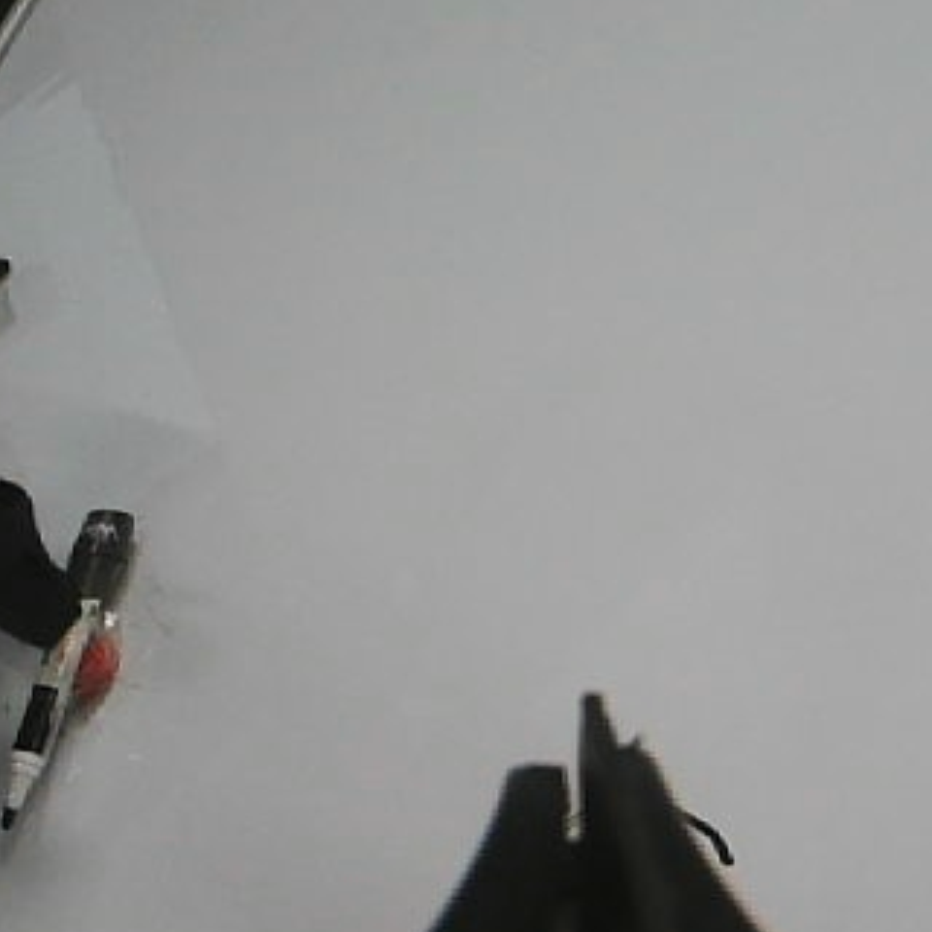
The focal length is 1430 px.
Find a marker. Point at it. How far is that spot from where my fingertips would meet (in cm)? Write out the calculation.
Where the fingertips would meet: pixel (598, 869), depth ≈ 11.7 cm
Marker: pixel (100, 554), depth ≈ 62.6 cm
Ahead = object depth − fingertip depth = 62.6 − 11.7 = 50.9 cm
Right of the fingertips ≈ -20.4 cm
Down from the fingertips ≈ 0.2 cm
Distance = √(ahead² + right² + down²) = √(50.9² + (-20.4)² + 0.2²) = 54.8 cm
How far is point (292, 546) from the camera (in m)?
0.608
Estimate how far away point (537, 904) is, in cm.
8.8
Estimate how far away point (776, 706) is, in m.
0.467
